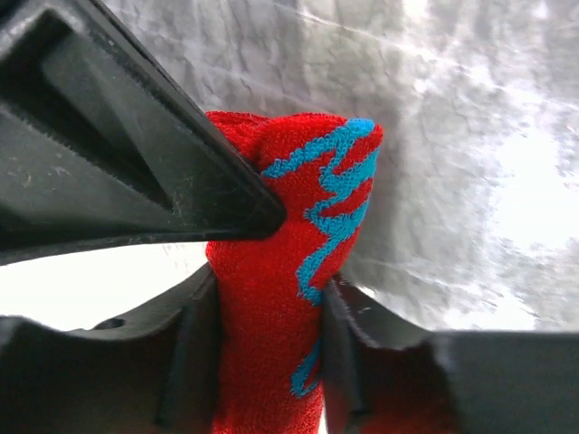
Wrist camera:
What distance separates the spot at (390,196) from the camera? around 134mm
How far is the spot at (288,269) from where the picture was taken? around 113mm
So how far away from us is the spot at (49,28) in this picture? around 65mm
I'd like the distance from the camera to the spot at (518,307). around 130mm
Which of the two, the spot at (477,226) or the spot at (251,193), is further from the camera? the spot at (477,226)
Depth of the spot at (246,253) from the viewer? around 114mm
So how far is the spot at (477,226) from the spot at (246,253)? around 83mm
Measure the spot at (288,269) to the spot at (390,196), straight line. around 51mm
